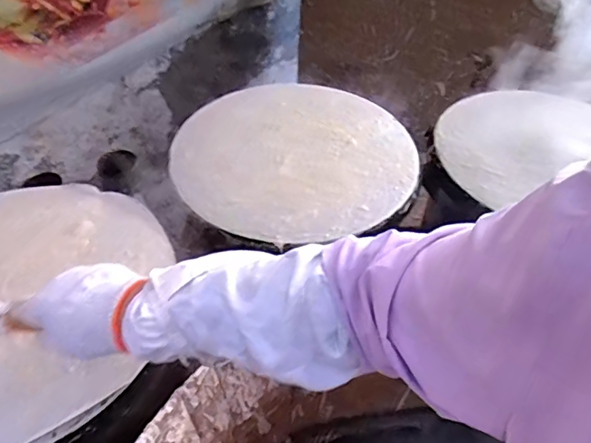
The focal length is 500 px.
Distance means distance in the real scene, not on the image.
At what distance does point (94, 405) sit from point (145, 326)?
0.540ft

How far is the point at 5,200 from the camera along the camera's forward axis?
0.71m

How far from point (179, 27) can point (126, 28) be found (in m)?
0.15

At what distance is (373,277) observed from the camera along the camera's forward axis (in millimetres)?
334

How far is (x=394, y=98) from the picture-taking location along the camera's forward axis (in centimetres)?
140.8

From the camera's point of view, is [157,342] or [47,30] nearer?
[157,342]

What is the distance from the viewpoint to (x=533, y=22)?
1109 mm

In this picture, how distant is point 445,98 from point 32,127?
102.1cm

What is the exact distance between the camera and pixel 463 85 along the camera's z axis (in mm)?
1279

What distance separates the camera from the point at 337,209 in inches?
27.38

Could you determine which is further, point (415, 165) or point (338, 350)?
point (415, 165)

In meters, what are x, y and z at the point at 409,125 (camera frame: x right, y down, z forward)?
(0.323, -0.273, 1.428)

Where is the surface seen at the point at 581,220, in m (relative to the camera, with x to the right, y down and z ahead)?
(0.110, 0.000, 0.193)

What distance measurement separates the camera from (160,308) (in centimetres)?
41.1

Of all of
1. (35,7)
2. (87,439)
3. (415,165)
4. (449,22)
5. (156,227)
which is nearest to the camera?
(87,439)

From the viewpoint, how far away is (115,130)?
4.340 ft

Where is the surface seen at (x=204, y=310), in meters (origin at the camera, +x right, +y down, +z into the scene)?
(-0.074, 0.072, 0.406)

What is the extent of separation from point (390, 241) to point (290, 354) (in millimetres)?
116

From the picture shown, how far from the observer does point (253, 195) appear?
71.2cm

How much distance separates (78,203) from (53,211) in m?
0.03

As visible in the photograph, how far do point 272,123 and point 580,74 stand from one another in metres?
0.48

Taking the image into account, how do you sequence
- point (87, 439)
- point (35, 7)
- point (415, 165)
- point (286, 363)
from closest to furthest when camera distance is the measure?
point (286, 363)
point (87, 439)
point (415, 165)
point (35, 7)
